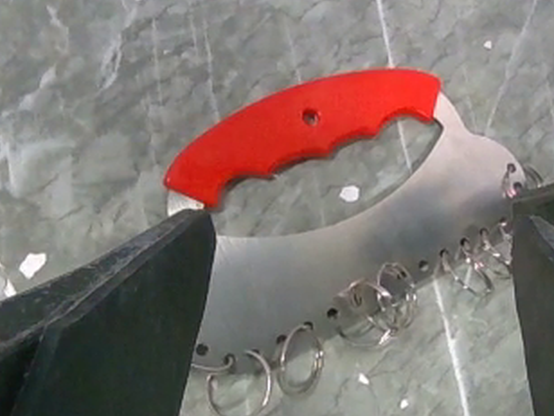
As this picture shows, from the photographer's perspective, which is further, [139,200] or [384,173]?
[384,173]

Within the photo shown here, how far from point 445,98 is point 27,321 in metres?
0.22

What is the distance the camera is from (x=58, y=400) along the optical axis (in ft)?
0.29

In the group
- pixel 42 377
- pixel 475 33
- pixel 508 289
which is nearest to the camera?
pixel 42 377

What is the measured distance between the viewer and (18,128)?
0.25 metres

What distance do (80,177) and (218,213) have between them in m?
0.05

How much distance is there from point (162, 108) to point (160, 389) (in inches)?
6.19

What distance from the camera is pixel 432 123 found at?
0.29 meters

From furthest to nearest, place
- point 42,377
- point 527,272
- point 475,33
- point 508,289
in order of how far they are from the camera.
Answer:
point 475,33 → point 508,289 → point 527,272 → point 42,377

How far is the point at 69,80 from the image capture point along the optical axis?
261 millimetres

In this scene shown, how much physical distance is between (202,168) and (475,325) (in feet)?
0.39

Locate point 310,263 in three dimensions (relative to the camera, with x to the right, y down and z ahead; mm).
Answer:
(13, 20, 258)

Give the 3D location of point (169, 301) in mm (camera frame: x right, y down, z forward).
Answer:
(-18, 16, 127)

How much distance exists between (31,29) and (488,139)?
0.18 metres

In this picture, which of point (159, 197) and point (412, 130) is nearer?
point (159, 197)

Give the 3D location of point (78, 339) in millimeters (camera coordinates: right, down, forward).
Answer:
(-24, 16, 94)

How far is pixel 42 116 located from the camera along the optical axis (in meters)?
0.26

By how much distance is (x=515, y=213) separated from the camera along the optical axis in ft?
0.83

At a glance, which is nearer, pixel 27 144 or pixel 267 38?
pixel 27 144

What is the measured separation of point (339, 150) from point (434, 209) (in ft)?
0.15

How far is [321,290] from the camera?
257 mm

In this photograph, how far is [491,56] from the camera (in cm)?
29.9

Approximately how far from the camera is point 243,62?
10.85 inches
